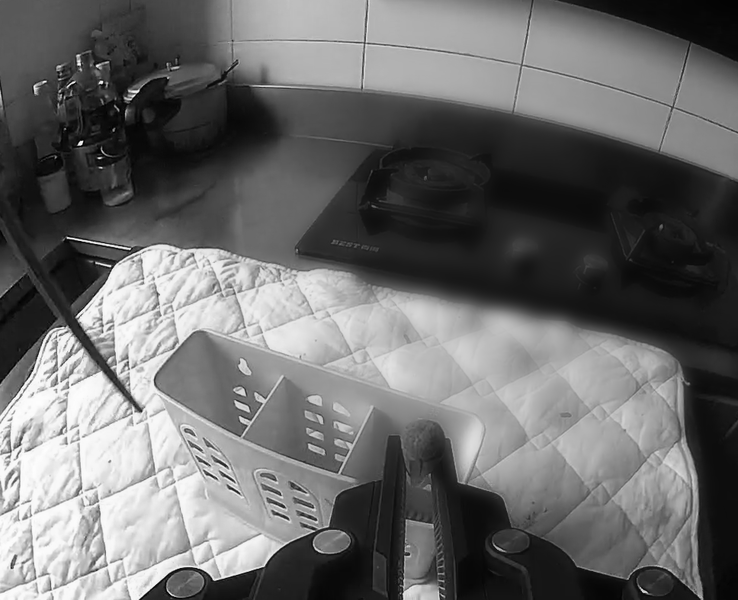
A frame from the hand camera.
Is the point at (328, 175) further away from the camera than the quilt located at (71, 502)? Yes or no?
Yes
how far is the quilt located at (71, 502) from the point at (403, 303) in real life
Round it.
Best guess: 42 centimetres.
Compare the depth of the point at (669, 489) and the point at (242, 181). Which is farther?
The point at (242, 181), I'd say.
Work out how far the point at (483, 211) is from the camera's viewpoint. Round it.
The depth is 71 centimetres.
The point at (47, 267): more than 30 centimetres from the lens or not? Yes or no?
Yes
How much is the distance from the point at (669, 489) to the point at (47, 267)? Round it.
Looks like 94 centimetres.
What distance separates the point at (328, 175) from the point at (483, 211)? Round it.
They're about 31 centimetres apart.
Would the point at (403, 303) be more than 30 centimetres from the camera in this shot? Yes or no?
Yes
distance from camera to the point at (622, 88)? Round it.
78 centimetres from the camera.
